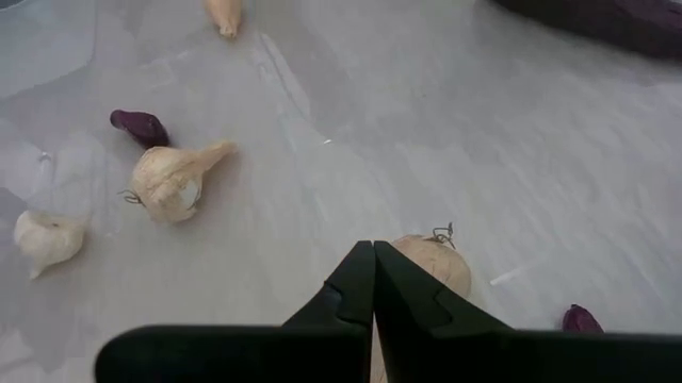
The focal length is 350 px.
[INFO] finger-to-garlic at (48, 234) gap: 20 centimeters
